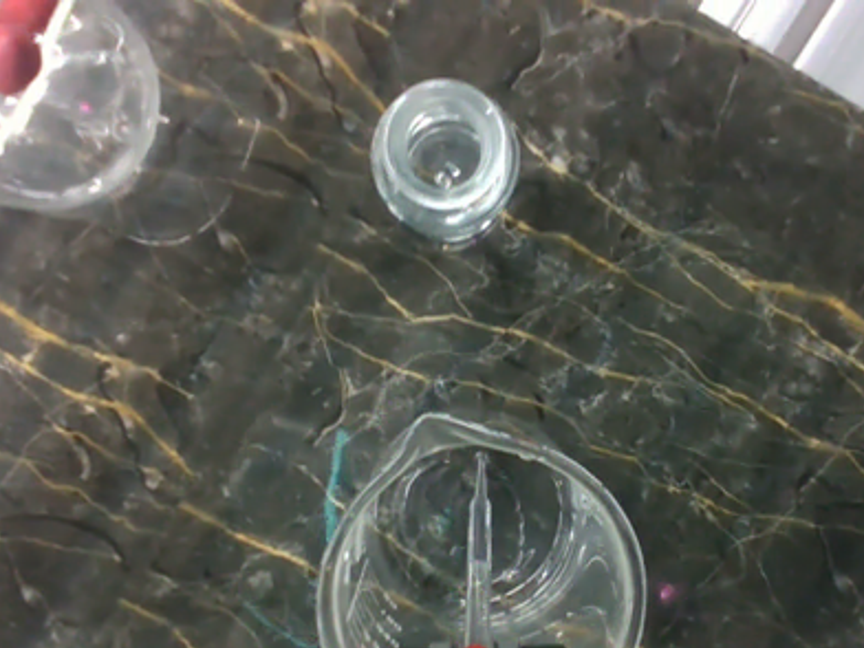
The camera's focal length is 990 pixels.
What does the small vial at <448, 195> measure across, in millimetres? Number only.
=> 44
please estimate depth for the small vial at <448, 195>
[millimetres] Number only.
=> 287
